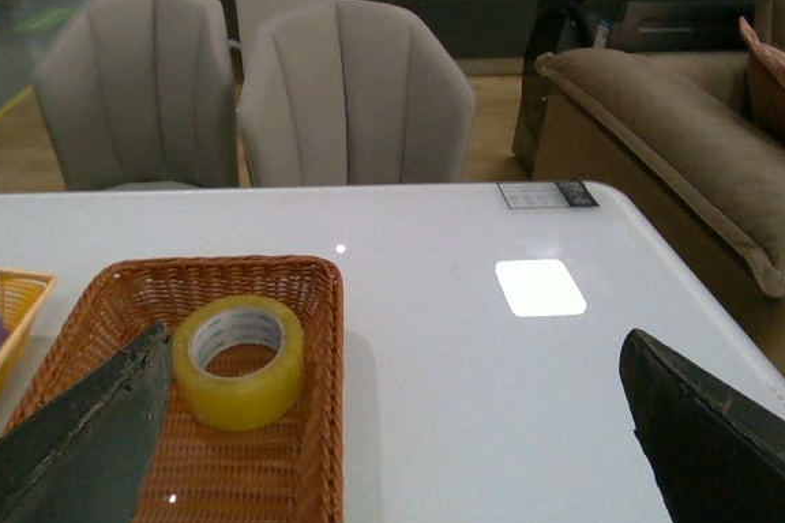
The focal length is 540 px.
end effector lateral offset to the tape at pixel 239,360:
Left: 0.117 meters
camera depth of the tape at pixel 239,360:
0.518 meters
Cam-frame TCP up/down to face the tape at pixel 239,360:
Down
